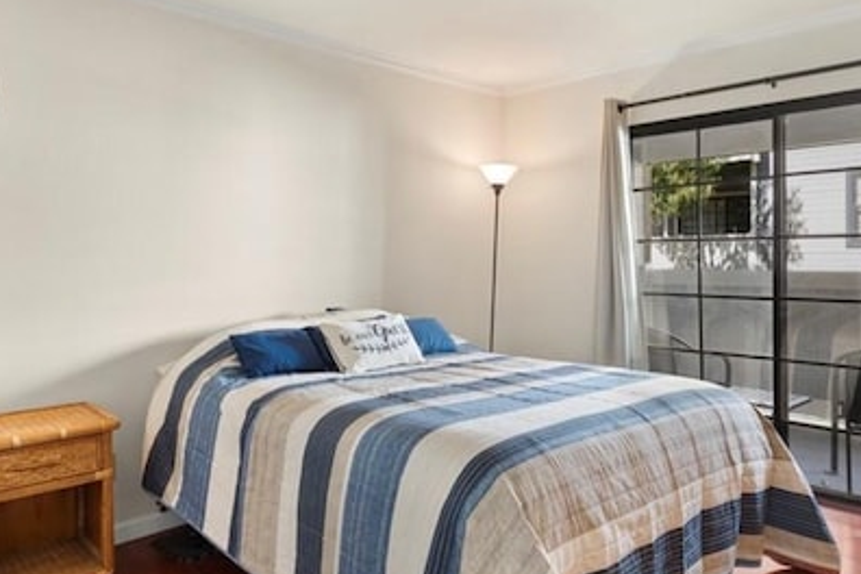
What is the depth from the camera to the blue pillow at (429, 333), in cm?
343.0
